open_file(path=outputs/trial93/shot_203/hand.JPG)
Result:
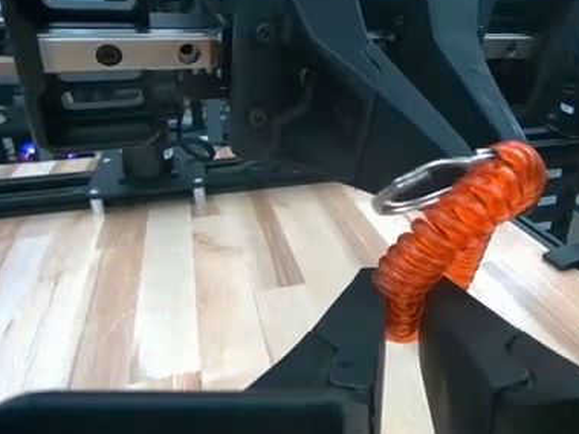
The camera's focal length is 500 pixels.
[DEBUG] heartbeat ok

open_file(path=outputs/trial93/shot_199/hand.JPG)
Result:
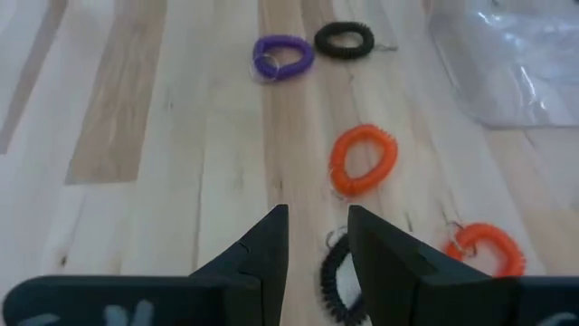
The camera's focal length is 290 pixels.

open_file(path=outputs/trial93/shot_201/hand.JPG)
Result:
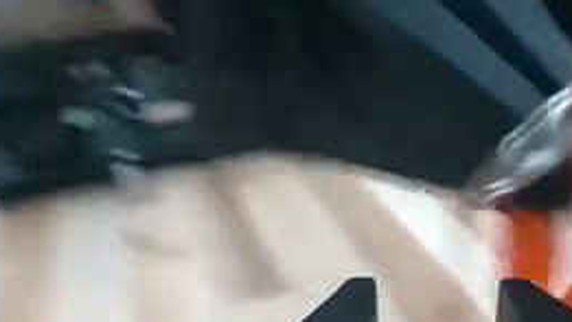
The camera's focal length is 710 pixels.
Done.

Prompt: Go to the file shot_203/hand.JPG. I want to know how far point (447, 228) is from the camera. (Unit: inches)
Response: 3.5 inches

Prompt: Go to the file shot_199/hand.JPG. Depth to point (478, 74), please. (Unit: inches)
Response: 10.5 inches

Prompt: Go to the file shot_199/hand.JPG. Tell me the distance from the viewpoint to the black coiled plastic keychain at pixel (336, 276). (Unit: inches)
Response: 6.9 inches

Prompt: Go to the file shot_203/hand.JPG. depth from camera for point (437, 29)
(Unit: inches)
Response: 5.3 inches

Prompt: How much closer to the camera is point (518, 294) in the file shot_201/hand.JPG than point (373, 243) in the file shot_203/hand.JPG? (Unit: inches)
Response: 14.6 inches

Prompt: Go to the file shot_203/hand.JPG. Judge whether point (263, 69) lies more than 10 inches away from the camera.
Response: No

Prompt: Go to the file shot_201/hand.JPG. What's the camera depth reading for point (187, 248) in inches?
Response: 18.7 inches

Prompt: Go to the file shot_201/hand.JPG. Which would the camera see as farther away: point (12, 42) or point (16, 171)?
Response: Point (16, 171)

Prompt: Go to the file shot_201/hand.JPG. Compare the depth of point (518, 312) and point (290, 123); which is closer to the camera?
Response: Point (518, 312)

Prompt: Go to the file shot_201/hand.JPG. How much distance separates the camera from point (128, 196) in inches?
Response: 22.1 inches

